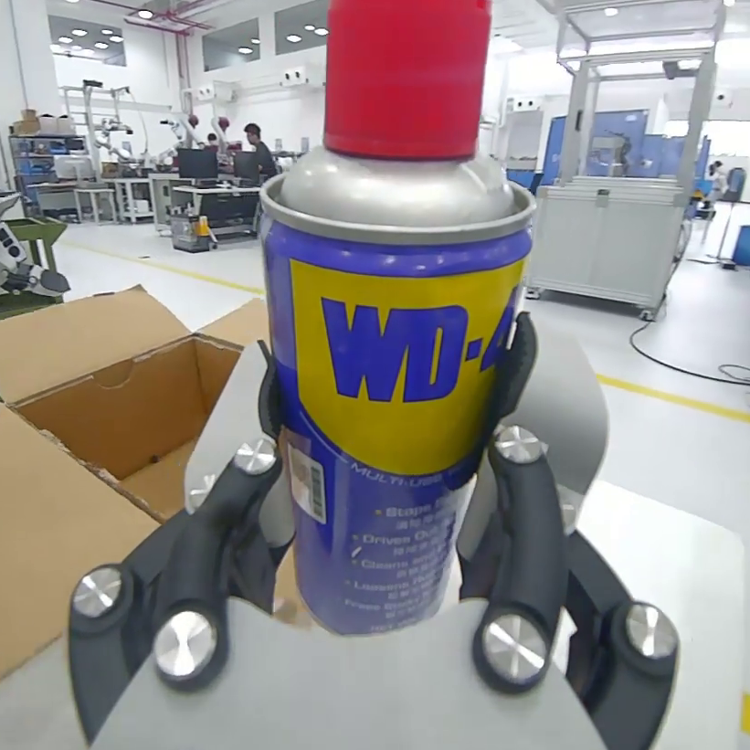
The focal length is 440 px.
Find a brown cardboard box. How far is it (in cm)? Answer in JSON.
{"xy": [1, 502], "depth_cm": 29.5}
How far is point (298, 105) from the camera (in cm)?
607.1
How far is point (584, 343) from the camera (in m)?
2.717
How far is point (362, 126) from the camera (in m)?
0.080
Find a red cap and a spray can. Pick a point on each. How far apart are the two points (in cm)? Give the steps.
Red cap: at (406, 53), depth ≈ 7.3 cm
Spray can: at (395, 241), depth ≈ 7.9 cm
Gap across the image ≈ 3.1 cm
Depth gap = 7.9 − 7.3 = 0.6 cm
Straight-line distance = √(gap across the image² + depth gap²) = √(3.1² + 0.6²) = 3.2 cm
